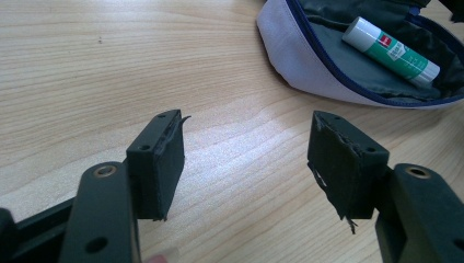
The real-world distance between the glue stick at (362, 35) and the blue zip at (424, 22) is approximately 10 centimeters.
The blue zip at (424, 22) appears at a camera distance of 27 centimeters.
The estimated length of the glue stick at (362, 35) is 10 centimeters.
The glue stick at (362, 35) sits 23 centimeters from the camera.
